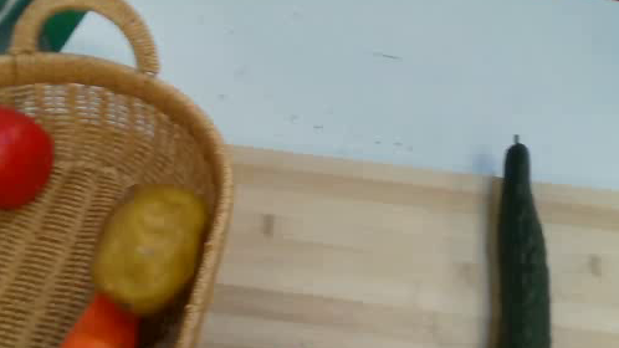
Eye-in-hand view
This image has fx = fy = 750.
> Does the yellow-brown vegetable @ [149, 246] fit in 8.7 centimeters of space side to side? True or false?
true
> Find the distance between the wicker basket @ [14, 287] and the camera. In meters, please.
~0.509 meters
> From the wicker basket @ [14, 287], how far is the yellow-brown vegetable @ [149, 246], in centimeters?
~13.2 centimeters
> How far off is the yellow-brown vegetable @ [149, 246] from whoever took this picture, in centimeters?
~43.8 centimeters
